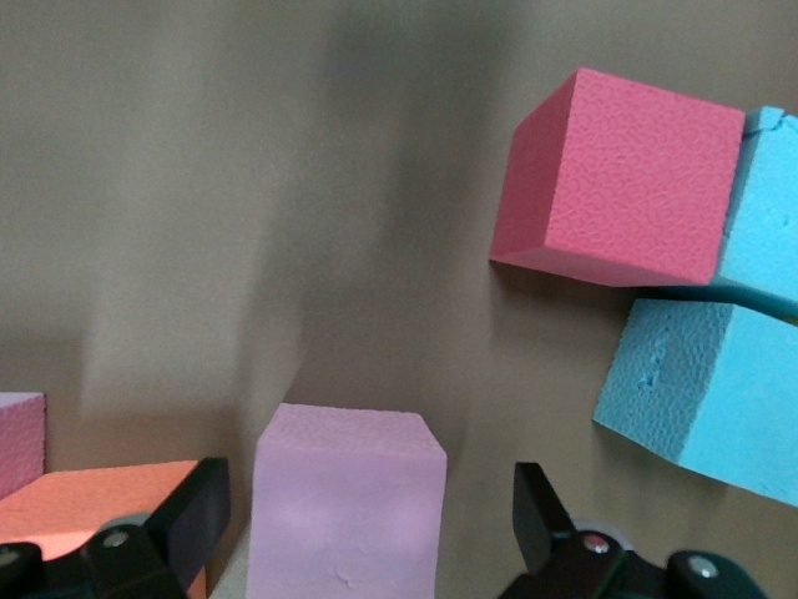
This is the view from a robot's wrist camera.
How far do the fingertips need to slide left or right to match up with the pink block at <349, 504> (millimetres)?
Left 6 mm.

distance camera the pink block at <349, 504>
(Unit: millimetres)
~150 mm.

